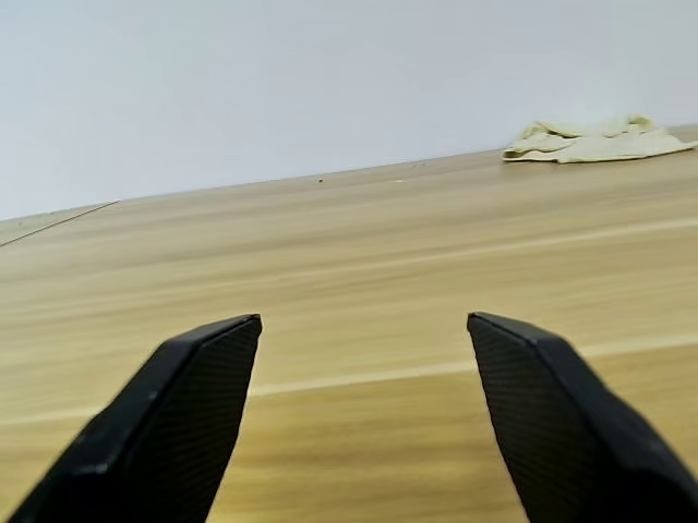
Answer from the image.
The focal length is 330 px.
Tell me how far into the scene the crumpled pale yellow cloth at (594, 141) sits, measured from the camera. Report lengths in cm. Roughly 53.0 centimetres.
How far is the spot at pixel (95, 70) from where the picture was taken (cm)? Roughly 51.9 centimetres.
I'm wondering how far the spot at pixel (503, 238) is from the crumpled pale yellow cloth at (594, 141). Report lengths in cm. Roughly 40.8 centimetres.
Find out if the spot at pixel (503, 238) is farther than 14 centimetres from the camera Yes.
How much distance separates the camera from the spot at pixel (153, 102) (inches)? Roughly 21.4 inches.
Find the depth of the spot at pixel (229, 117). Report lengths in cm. Roughly 55.9 centimetres.
